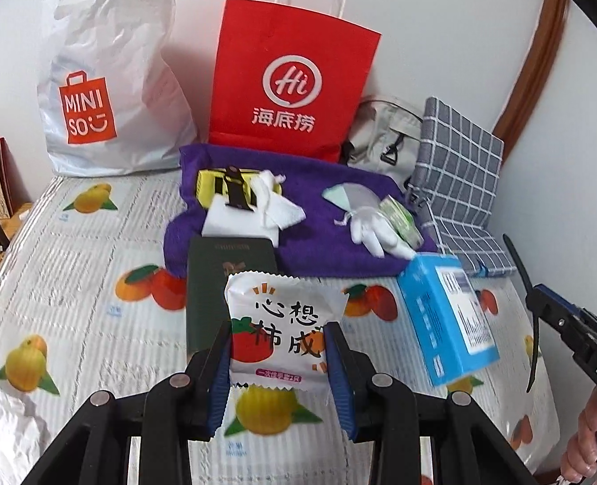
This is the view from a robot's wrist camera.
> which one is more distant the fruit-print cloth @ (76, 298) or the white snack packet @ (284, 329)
the fruit-print cloth
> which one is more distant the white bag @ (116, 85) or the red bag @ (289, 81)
the red bag
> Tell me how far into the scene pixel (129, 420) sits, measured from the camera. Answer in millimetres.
55 millimetres
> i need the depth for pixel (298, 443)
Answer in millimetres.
188 millimetres
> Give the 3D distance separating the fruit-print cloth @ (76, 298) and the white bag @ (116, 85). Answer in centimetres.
24.5 centimetres
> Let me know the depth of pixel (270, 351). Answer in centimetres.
10.7 centimetres
